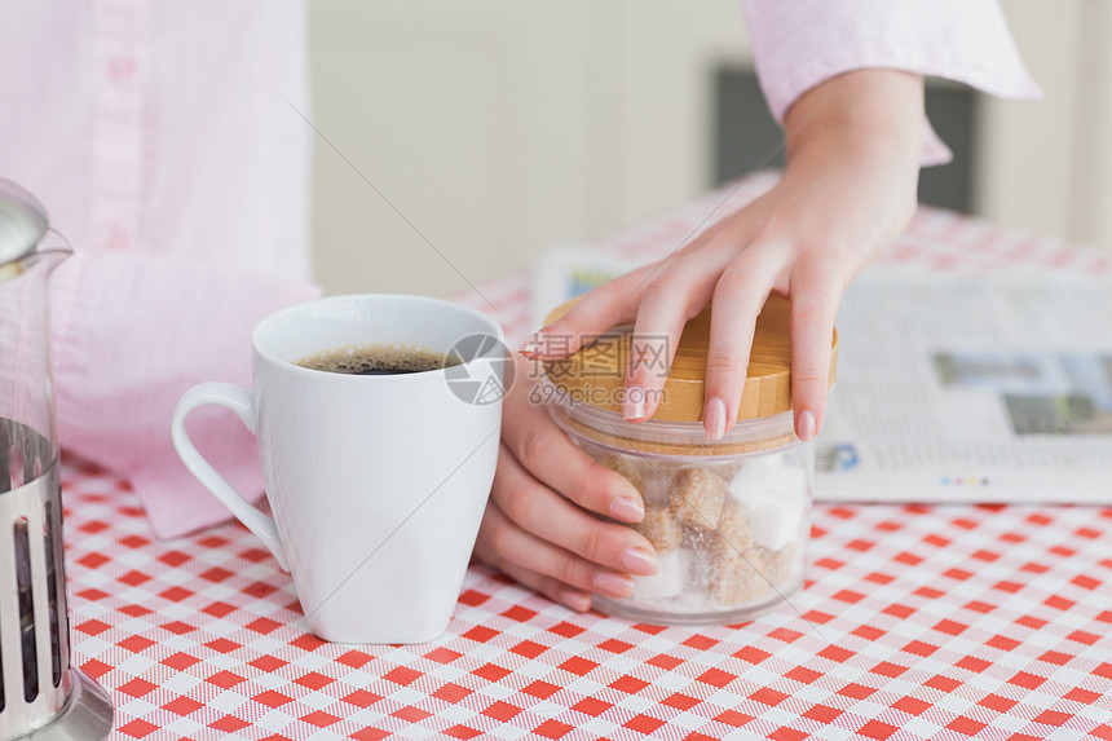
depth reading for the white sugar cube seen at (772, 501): 59 cm
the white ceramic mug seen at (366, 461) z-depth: 55 cm
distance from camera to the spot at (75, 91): 79 cm
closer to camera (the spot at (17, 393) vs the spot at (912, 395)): The spot at (17, 393)
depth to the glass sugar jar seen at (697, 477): 58 cm
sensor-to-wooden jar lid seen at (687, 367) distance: 58 cm
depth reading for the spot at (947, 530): 67 cm
